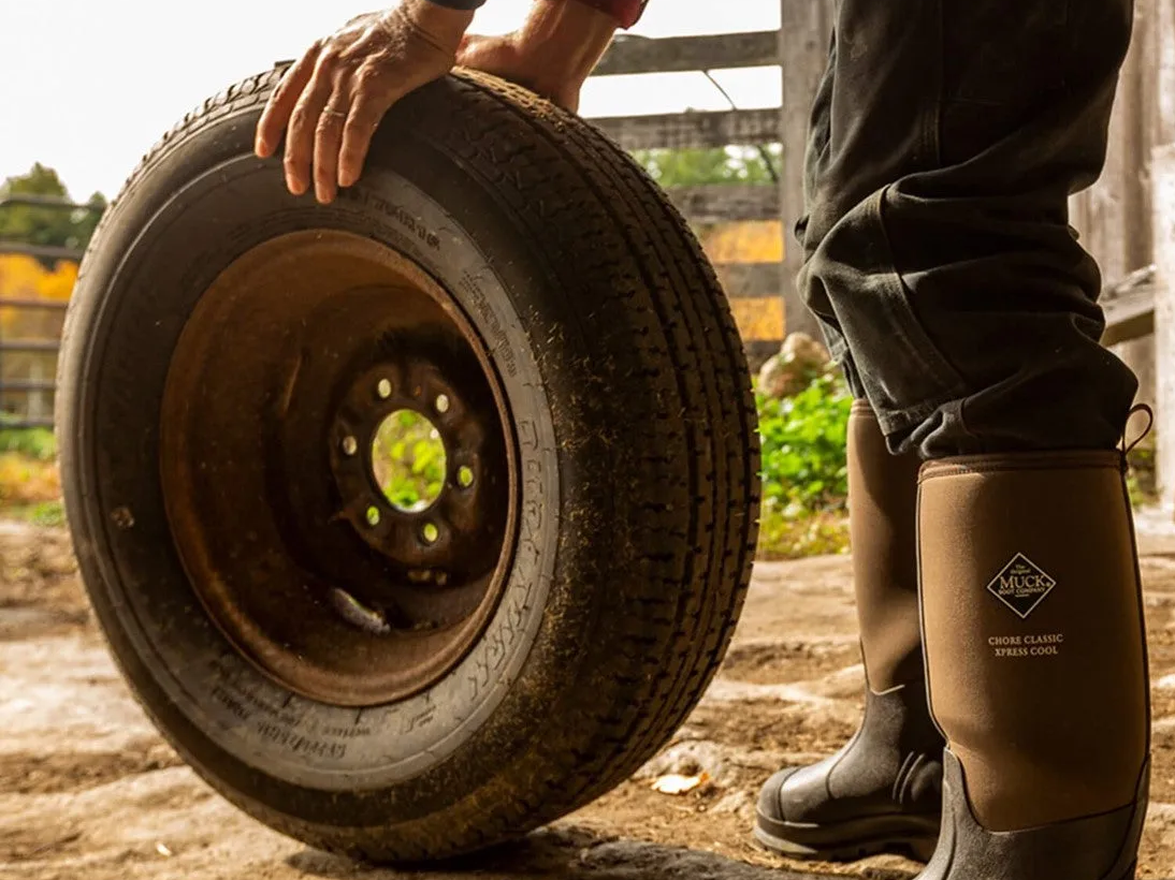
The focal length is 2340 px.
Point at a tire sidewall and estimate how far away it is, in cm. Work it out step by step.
Pixel: (143, 538)
Endpoints: (251, 93), (408, 838)
Size in the image = sqrt((408 - 251)^2 + (838 - 93)^2) = 761 px
Physical size: about 63.3 cm
Depth = focal length * physical size / size in the image = 2340 * 63.3 / 761 = 194.6 cm
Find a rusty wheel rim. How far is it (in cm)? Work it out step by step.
Pixel: (322, 474)
Endpoints: (295, 236), (376, 700)
Size in the image = sqrt((376 - 295)^2 + (700 - 236)^2) = 471 px
Physical size: about 41.6 cm
Depth = focal length * physical size / size in the image = 2340 * 41.6 / 471 = 206.7 cm
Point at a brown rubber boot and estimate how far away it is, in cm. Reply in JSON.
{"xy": [1004, 795], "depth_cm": 159.3}
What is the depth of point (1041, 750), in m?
1.582
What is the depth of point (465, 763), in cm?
185.8
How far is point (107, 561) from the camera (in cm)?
205.6
